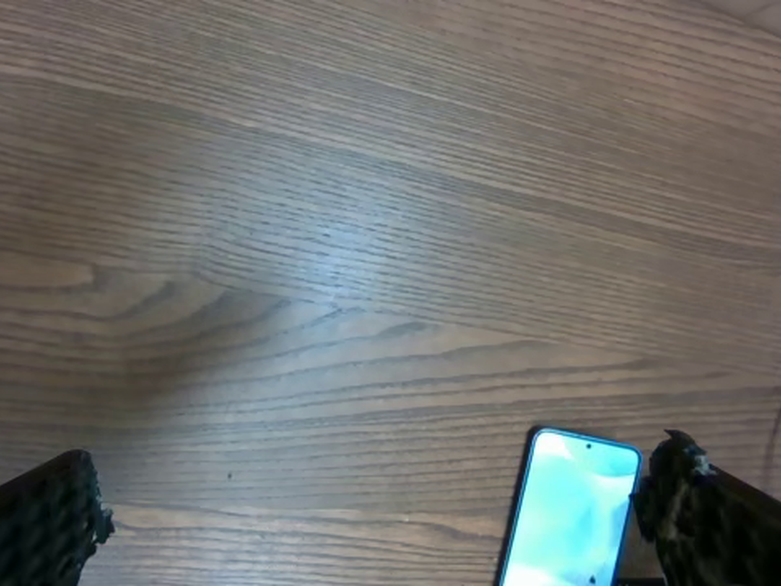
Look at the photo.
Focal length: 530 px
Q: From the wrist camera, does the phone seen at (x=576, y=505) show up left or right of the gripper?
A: From what I can see, right.
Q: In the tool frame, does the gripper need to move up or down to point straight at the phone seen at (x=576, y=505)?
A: Move down.
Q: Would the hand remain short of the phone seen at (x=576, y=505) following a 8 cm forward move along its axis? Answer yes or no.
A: Yes.
